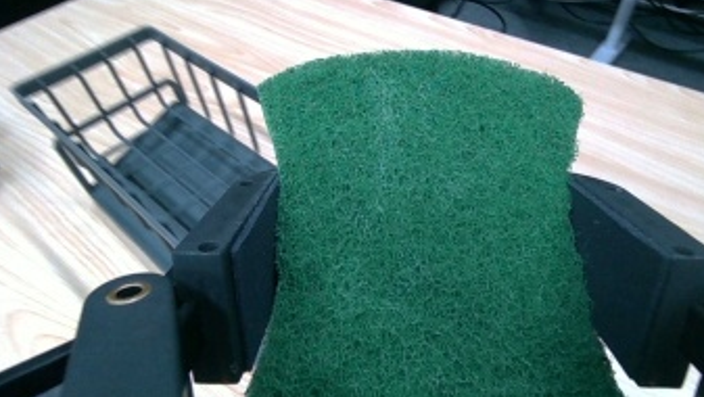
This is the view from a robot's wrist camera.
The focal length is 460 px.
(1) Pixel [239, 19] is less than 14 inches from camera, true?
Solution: no
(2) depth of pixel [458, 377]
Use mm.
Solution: 76 millimeters
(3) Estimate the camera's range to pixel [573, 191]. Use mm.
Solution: 86 millimeters
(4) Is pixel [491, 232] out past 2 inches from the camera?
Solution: yes
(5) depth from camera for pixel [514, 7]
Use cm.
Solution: 172.4 centimeters
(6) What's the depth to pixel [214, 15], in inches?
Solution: 20.9 inches
